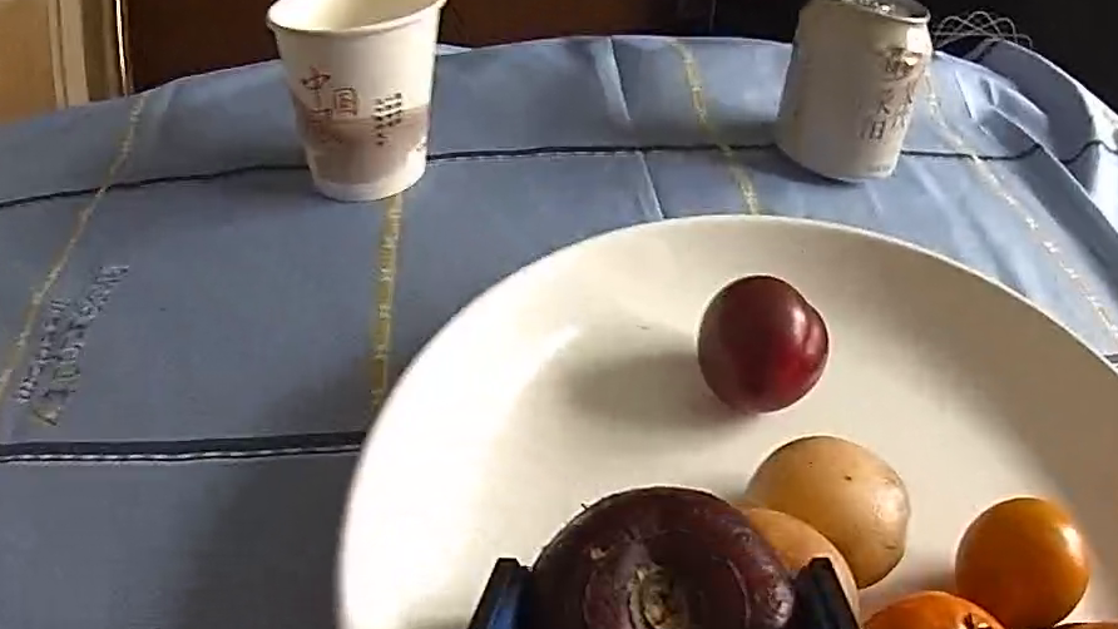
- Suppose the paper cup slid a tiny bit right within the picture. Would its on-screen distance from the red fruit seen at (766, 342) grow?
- no
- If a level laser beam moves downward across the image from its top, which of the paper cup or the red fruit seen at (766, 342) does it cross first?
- the paper cup
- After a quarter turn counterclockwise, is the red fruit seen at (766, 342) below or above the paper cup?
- above
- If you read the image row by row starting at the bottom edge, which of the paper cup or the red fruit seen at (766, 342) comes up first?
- the red fruit
